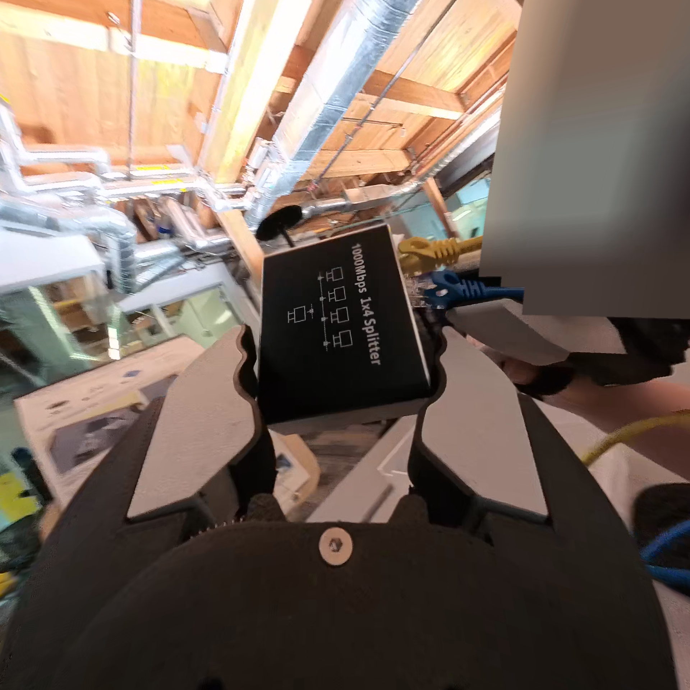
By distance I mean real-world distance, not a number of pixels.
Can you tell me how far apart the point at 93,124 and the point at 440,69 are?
177.46 inches

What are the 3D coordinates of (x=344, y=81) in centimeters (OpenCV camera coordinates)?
(-0.1, -199.5, 219.1)

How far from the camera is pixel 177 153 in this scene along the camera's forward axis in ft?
9.672

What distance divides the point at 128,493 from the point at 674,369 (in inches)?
30.74

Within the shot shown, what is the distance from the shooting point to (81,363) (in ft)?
16.401

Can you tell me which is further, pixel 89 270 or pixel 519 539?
pixel 89 270

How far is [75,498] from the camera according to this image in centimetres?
6.1

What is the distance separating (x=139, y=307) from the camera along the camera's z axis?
11.795ft

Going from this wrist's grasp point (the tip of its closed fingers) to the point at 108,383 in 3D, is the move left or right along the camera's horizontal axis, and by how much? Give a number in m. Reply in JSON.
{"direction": "left", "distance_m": 0.420}

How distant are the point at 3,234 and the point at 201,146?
68.41 inches

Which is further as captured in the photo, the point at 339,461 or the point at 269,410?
the point at 339,461

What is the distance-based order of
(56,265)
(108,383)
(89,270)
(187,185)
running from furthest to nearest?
(187,185)
(89,270)
(56,265)
(108,383)

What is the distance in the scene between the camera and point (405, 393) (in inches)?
3.87

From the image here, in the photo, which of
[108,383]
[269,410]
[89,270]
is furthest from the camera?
[89,270]

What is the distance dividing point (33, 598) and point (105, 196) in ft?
10.329

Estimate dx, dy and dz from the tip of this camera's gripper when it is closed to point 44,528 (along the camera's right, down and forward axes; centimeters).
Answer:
(-38.1, 24.3, 22.4)

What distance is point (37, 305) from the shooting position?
124.94 inches

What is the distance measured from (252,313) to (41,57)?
117.70 inches

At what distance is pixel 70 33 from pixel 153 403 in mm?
2723

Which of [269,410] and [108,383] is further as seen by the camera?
[108,383]

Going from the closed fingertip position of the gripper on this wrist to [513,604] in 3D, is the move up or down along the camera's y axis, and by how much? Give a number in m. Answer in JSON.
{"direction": "down", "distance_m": 0.048}

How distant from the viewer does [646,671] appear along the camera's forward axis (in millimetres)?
41

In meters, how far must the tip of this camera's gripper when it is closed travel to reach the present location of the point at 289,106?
3.161

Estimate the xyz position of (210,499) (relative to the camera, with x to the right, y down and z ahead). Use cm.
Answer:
(-2.9, 3.3, 6.2)

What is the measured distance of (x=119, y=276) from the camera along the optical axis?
2833mm

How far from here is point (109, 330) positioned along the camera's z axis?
13.265 ft

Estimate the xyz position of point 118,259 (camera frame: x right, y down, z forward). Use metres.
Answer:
(-2.074, -0.782, 2.654)
